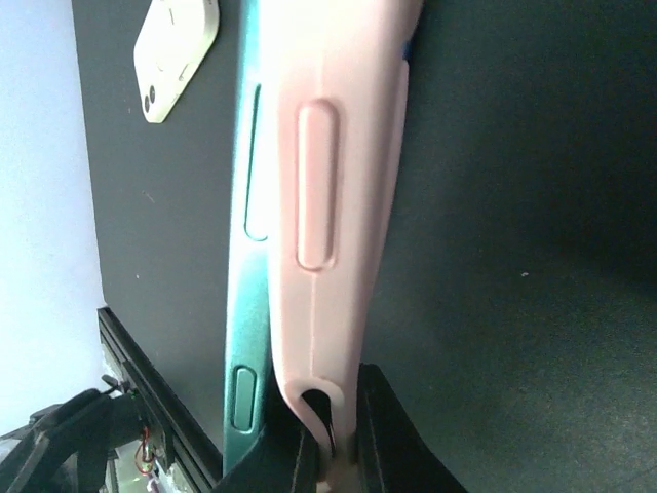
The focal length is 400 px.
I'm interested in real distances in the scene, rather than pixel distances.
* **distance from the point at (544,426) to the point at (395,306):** 6.9 centimeters
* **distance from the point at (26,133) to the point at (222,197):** 52.7 centimeters
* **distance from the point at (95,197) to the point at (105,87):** 20.6 centimeters
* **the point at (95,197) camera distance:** 65.1 centimeters
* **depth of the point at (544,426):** 13.1 centimeters
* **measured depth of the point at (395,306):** 17.4 centimeters
